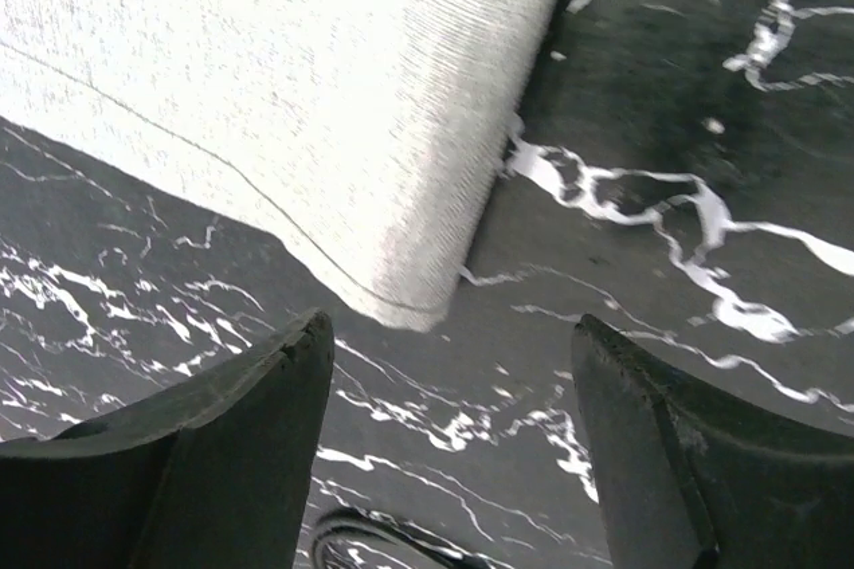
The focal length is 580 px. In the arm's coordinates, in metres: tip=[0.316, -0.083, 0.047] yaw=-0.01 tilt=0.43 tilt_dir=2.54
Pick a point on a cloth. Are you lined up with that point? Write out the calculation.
Cloth: at (274, 65)
Where the gripper would land: (493, 244)
Offset right in the image ~ -0.068 m
Offset up in the image ~ 0.046 m
Image right, in the arm's axes = (cos(yaw), sin(yaw)) = (cos(-0.01), sin(-0.01)) = (1.000, -0.010)
Image up, in the arm's axes = (-sin(yaw), cos(yaw)) = (0.010, 1.000)
Move = offset right * image right + offset up * image up = -0.068 * (1.000, -0.010) + 0.046 * (0.010, 1.000) = (-0.068, 0.047) m
Target = tip + move = (0.316, -0.083) + (-0.068, 0.047) = (0.248, -0.036) m
Distance to move = sqrt((-0.068)**2 + 0.047**2) = 0.083 m
Lined up (within 0.02 m)? 0.083 >= 0.02, so no
